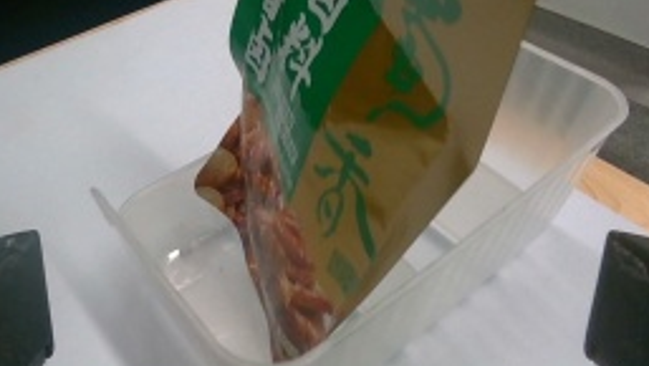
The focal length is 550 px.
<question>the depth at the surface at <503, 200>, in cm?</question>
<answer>34.8 centimetres from the camera.</answer>
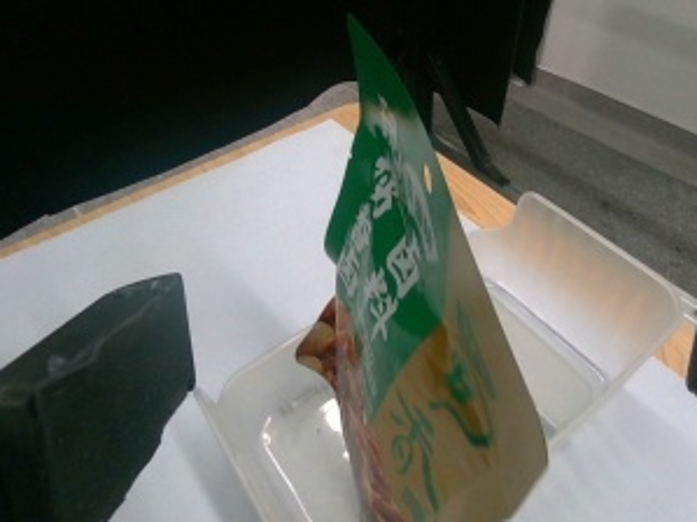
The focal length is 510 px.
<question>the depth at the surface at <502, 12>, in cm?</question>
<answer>119.4 centimetres from the camera.</answer>
